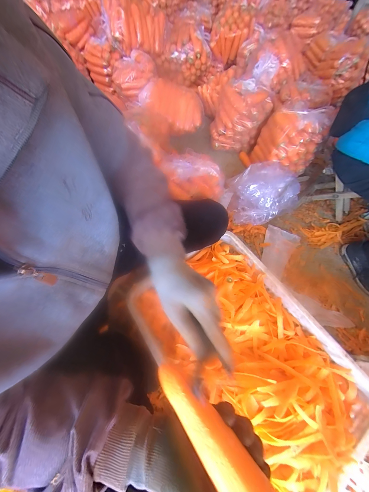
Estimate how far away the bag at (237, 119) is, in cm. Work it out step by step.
Edge pixels: (254, 79), (213, 147)
Actual size ≈ 40.9 cm
Size in the image = √((254 - 213)² + (147 - 79)²) = 79 px
Focal length ≈ 180 px
Distance from the camera = focal length × actual size / size in the image = 180 × 40.9 / 79 = 93.2 cm
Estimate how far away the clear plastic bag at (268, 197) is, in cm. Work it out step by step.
Edge pixels: (228, 187), (300, 187)
Actual size ≈ 33.3 cm
Size in the image = 300 - 228 = 72 px
Distance from the camera = focal length × actual size / size in the image = 180 × 33.3 / 72 = 83.2 cm
